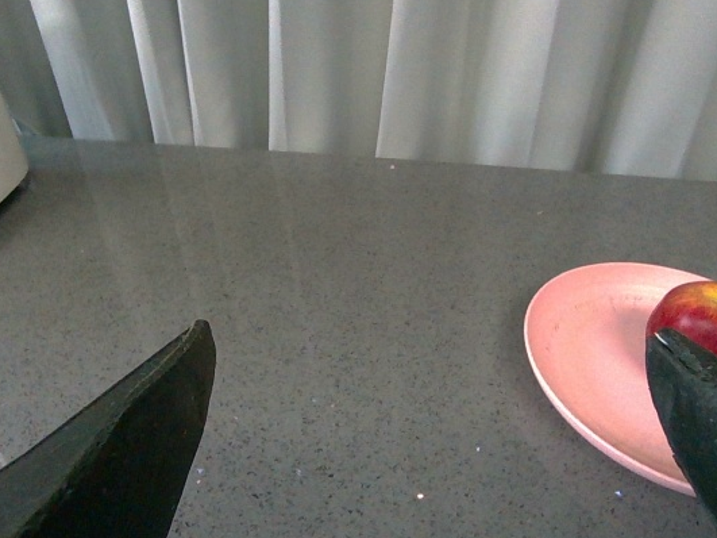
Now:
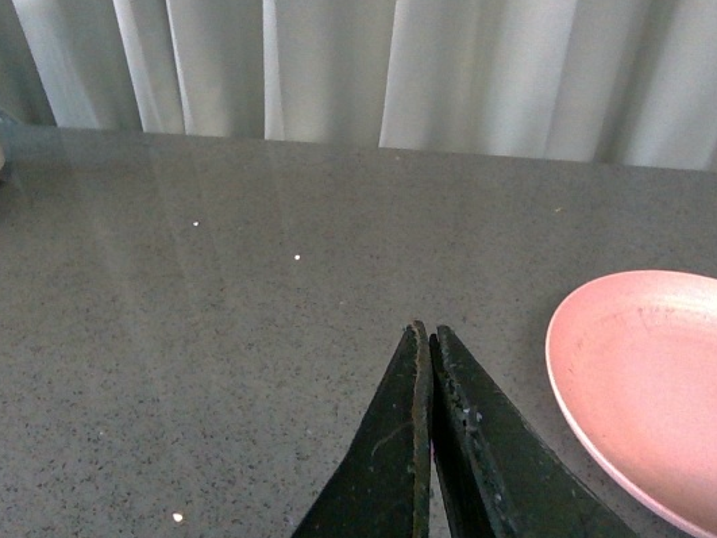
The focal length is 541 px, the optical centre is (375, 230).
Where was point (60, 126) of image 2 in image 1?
[76, 138]
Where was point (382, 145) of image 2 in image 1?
[379, 155]
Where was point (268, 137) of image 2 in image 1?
[271, 148]
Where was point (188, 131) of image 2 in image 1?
[197, 143]
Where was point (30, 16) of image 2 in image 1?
[53, 36]
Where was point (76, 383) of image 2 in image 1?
[103, 361]
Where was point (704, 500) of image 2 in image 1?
[660, 453]
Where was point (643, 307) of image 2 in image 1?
[613, 295]
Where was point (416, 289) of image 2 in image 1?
[409, 281]
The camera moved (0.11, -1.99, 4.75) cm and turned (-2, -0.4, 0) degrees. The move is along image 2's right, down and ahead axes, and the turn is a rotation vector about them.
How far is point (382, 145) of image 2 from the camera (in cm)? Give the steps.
In image 1: (379, 155)
Lens distortion: small
Without the rotation = (379, 155) rotated by (2, 0.4, 0) degrees = (383, 136)
Parallax in y = 136 − 145 = -9 px, too small to triangulate
Estimated depth ≈ 69.1 cm
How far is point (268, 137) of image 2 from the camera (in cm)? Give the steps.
In image 1: (271, 148)
Lens distortion: small
Without the rotation = (271, 148) rotated by (2, 0.4, 0) degrees = (274, 129)
Parallax in y = 129 − 137 = -8 px, too small to triangulate
Estimated depth ≈ 71.0 cm
